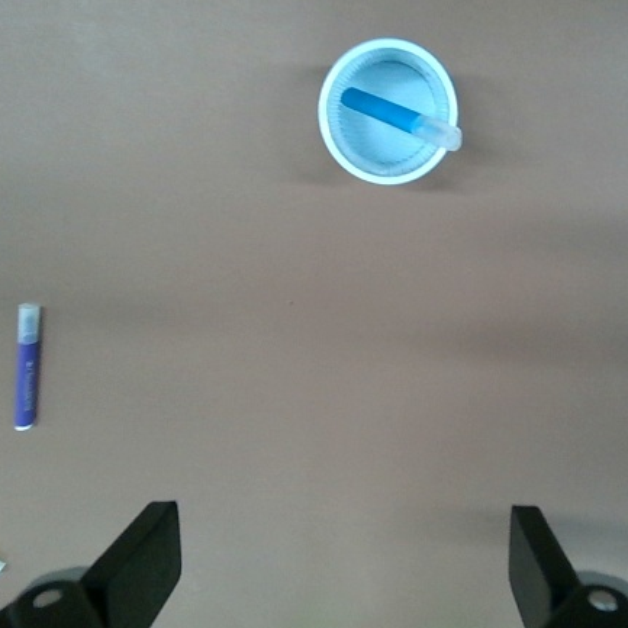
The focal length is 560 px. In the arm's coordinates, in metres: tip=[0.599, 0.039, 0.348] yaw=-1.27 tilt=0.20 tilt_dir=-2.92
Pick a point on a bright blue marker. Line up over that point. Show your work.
Bright blue marker: pixel (415, 124)
Going straight down, the gripper lands at: (377, 259)
Gap right in the picture ≈ 0.028 m
Gap up in the picture ≈ 0.112 m
Picture right, in the arm's axes = (cos(yaw), sin(yaw)) = (cos(-1.27), sin(-1.27)) = (0.296, -0.955)
Picture up, in the arm's axes = (-sin(yaw), cos(yaw)) = (0.955, 0.296)
Move = gap right · picture right + gap up · picture up = 0.028 · (0.296, -0.955) + 0.112 · (0.955, 0.296) = (0.115, 0.006) m
Goal = tip + move = (0.599, 0.039) + (0.115, 0.006) = (0.714, 0.045) m
Length of the move = √(0.115² + 0.006²) = 0.115 m
Lined up to begin with (within 0.02 m)? 0.115 ≥ 0.02, so no
